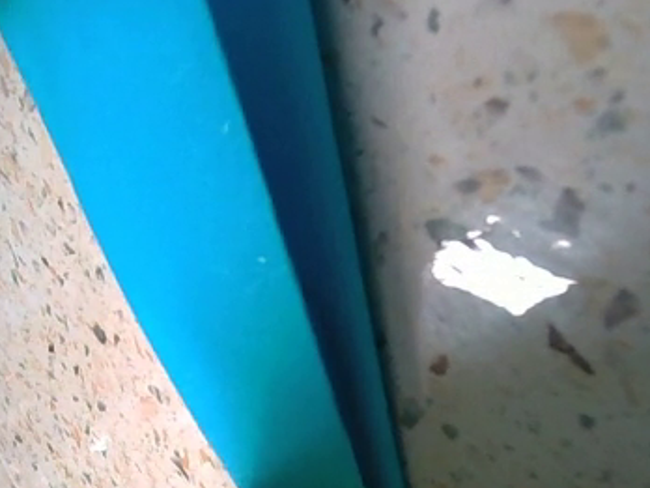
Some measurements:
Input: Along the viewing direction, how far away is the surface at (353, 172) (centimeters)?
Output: 6.4 cm
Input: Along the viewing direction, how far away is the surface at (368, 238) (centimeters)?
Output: 6.5 cm
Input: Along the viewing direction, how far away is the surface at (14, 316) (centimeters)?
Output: 13.9 cm
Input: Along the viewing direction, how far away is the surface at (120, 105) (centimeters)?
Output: 7.8 cm
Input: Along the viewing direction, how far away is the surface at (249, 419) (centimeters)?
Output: 8.4 cm
